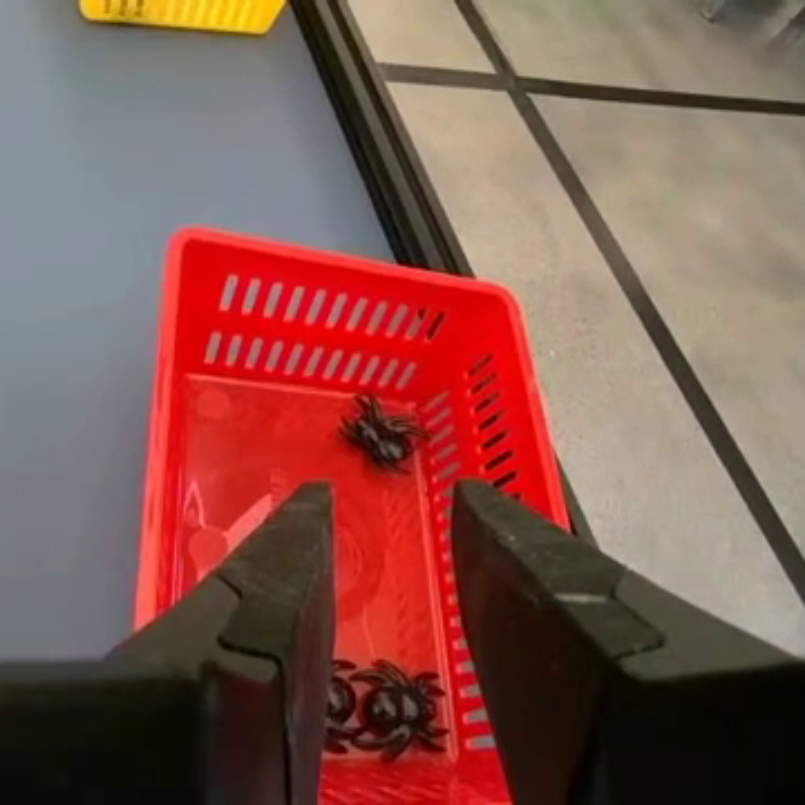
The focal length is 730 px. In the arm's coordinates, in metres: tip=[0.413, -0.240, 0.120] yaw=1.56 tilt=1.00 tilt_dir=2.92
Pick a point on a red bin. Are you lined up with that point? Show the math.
Red bin: pixel (318, 336)
Spot straight below the gripper: (218, 699)
Offset right in the picture ~ 0.017 m
Offset up in the picture ~ 0.108 m
Picture right, in the arm's axes = (cos(yaw), sin(yaw)) = (cos(1.56), sin(1.56)) = (0.011, 1.000)
Picture up, in the arm's axes = (-sin(yaw), cos(yaw)) = (-1.000, 0.011)
Move = offset right * picture right + offset up * picture up = 0.017 * (0.011, 1.000) + 0.108 * (-1.000, 0.011) = (-0.108, 0.018) m
New position = tip + move = (0.413, -0.240) + (-0.108, 0.018) = (0.305, -0.222) m
Length of the move = sqrt((-0.108)**2 + 0.018**2) = 0.109 m
Lined up (within 0.02 m)? 0.109 >= 0.02, so no
